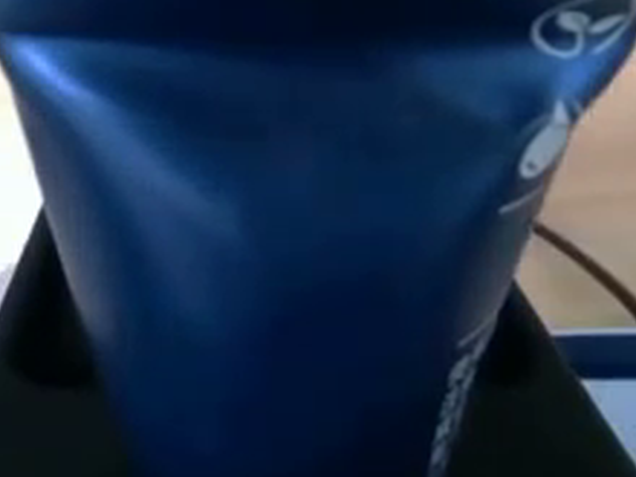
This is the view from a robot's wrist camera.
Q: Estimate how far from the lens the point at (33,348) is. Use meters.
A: 0.082m
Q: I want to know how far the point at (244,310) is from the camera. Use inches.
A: 2.3in
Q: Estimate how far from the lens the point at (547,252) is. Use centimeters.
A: 38.7cm
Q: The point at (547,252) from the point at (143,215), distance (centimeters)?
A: 34.7cm
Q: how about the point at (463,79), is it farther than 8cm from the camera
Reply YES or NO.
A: NO
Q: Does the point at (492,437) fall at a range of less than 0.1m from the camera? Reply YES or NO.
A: YES
